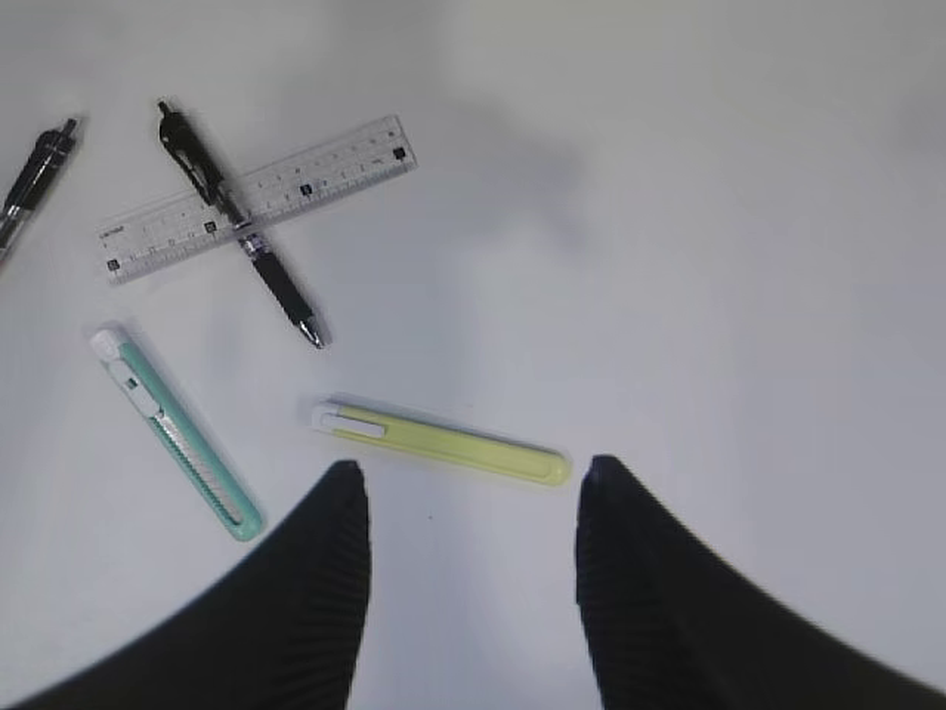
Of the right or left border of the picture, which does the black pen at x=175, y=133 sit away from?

right

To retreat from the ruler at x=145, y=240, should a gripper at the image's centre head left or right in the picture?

right

